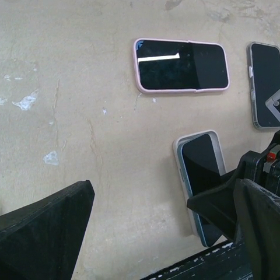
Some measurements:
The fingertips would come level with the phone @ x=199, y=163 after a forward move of 14.2cm.
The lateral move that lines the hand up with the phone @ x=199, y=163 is 4.0cm right.
